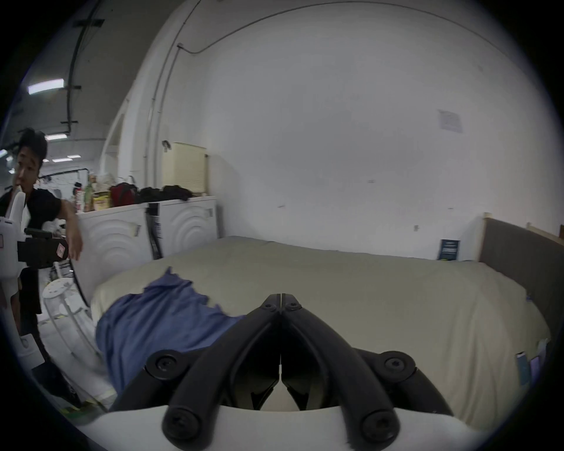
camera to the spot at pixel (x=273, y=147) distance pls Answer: ~1.25m
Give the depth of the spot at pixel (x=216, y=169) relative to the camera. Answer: ~1.55m
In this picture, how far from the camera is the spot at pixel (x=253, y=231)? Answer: ~1.46m
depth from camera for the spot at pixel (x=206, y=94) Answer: ~1.48m
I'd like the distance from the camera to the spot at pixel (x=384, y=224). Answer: ~0.99m
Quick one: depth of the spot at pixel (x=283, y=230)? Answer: ~1.33m
